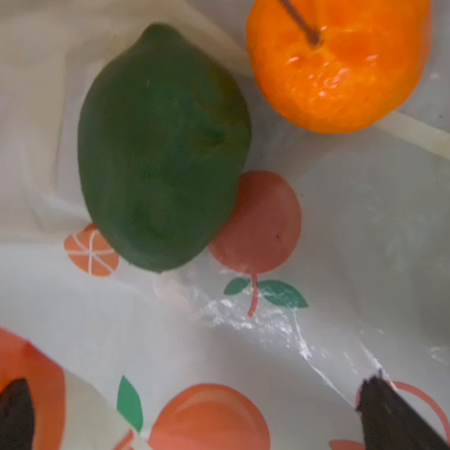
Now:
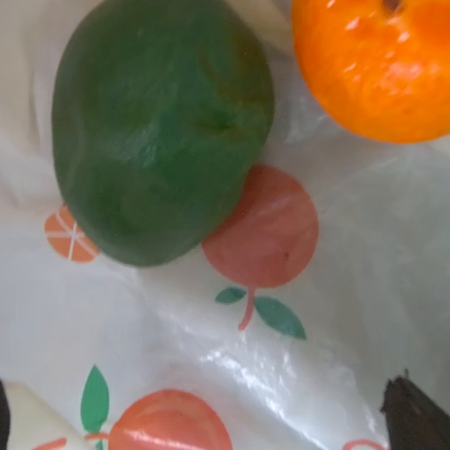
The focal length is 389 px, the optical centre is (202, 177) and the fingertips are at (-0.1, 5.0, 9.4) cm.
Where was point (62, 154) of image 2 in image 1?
[91, 185]
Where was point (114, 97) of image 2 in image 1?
[134, 132]
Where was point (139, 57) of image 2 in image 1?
[149, 100]
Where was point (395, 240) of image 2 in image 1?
[362, 206]
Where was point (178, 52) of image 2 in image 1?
[178, 92]
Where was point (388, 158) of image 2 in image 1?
[343, 143]
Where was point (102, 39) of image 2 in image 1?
[117, 92]
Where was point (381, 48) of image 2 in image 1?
[314, 71]
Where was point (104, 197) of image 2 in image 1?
[135, 211]
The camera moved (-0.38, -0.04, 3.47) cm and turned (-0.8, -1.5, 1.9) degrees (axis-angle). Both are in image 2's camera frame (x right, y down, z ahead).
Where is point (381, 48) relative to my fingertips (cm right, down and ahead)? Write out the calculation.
Match in image 1: (314, 71)
Lens distortion: small
With the camera's turn undone = (314, 71) rotated by (0.8, 1.5, -1.9) degrees = (322, 60)
Shift in x = 322 - 381 = -59 px
Pixels from centre = 322 - 202 = 120 px
Depth = (focal length * move right - pixels from centre * move ahead) / shift = (389 * (-0.38) - 120 * 3.47) / (-59) = (-147.82 - 416.4) / (-59) = -564.22 / (-59) = 9.6 cm
Right of the camera ~ 4.4 cm
Down from the camera ~ -3.0 cm
From the fingertips = (right, down, depth) - fingertips = (4.4, -3.0, 9.6) - (-0.1, 5.0, 9.4) = (4.5, -8.0, 0.2) cm
If I closed now, would that point be between the fingertips? no
